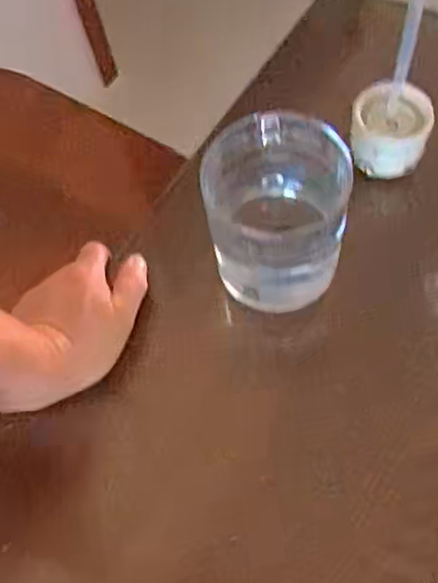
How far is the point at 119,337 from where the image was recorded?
423 mm

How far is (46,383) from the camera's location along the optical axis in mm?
402

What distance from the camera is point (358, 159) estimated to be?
0.496m

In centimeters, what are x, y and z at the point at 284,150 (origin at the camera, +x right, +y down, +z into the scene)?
(4.3, -9.1, 42.8)

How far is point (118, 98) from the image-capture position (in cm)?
100.1

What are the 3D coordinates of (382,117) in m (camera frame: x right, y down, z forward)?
(0.123, -0.130, 0.491)

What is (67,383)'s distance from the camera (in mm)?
413

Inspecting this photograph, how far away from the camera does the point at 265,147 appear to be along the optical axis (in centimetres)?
42.7

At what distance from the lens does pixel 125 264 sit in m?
0.464

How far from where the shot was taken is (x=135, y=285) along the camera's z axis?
451 millimetres

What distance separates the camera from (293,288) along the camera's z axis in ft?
1.460

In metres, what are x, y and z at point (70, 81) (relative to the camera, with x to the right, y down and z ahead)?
(-0.215, -0.304, 0.980)
